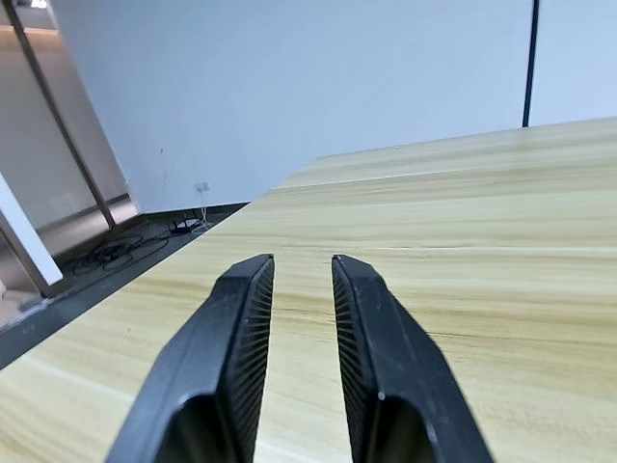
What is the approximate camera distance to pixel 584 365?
154mm

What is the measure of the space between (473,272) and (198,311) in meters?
0.241

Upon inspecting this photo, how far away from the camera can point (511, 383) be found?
154mm

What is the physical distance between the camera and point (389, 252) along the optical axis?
306 millimetres

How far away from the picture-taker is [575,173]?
0.380 m

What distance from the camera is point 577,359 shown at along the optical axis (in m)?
0.157

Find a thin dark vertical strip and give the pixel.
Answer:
(531, 63)

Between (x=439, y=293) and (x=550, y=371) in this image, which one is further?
(x=439, y=293)

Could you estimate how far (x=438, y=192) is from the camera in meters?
0.433

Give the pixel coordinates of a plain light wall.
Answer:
(290, 77)

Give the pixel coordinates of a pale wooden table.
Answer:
[483, 222]

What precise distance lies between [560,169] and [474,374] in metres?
0.393

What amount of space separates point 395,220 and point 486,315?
196 mm

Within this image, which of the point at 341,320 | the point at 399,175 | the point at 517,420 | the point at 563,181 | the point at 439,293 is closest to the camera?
the point at 341,320

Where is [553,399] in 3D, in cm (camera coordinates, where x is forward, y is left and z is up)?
(14.2, -11.9, -7.4)

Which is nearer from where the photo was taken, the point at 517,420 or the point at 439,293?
the point at 517,420

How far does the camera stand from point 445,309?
21.4 centimetres

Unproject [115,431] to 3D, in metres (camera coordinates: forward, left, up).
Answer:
(0.183, 0.123, -0.115)

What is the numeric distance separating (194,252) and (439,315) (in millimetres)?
350

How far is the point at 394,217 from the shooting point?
15.21 inches
